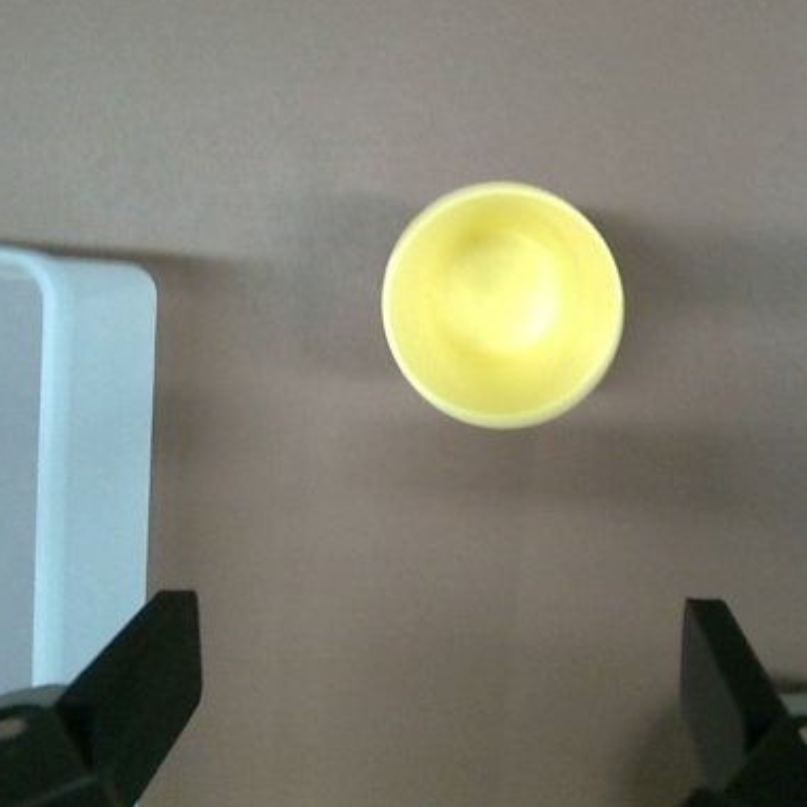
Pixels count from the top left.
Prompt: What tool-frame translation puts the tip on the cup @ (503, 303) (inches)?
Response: 0.5 in right, 2.3 in up and 7.3 in forward in the hand's frame.

